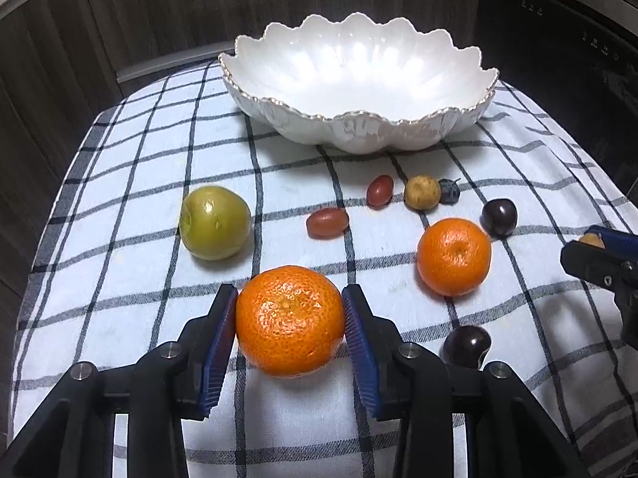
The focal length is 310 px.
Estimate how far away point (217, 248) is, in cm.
18.3
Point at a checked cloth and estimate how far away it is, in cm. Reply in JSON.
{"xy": [283, 452], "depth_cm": 12.1}
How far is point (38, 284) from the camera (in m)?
0.193
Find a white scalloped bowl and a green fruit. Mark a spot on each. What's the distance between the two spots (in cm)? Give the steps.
White scalloped bowl: at (356, 85), depth ≈ 34.4 cm
Green fruit: at (215, 219), depth ≈ 17.9 cm
Gap in the image plane ≈ 20.0 cm
Depth gap = 34.4 - 17.9 = 16.5 cm
Distance = sqrt(gap in the image plane^2 + depth gap^2) = sqrt(20.0^2 + 16.5^2) = 25.9 cm
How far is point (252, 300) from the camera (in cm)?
10.4
